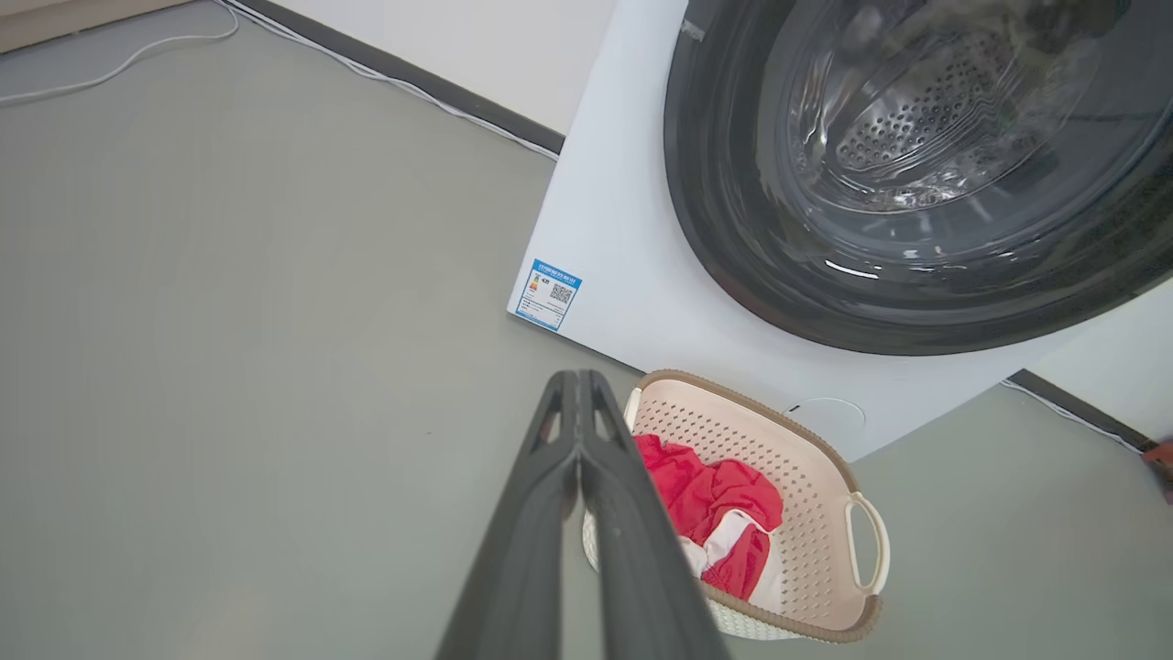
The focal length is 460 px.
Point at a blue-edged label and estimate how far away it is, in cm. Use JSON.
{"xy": [552, 285], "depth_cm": 62.0}
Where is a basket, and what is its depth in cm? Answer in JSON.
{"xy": [682, 409], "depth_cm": 58.6}
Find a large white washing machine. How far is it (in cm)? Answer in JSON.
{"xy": [861, 193], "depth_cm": 47.5}
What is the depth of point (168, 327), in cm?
50.5
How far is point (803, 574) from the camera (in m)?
0.522
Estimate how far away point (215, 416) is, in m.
0.466
